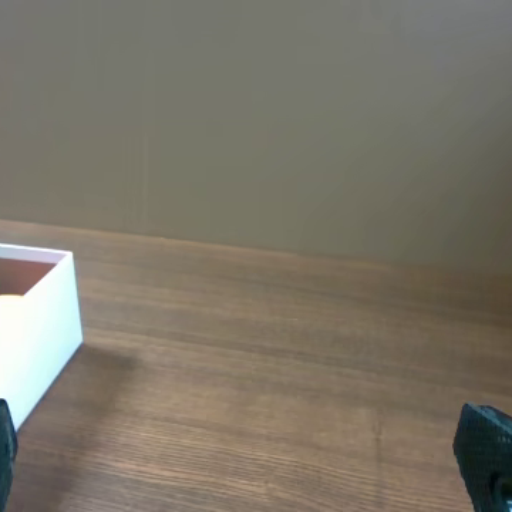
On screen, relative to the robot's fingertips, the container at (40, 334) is higher.
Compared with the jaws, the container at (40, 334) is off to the left.
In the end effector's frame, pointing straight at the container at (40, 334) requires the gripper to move down.
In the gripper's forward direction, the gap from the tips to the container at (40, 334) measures 0.215 m.
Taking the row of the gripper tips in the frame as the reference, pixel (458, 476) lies below it.
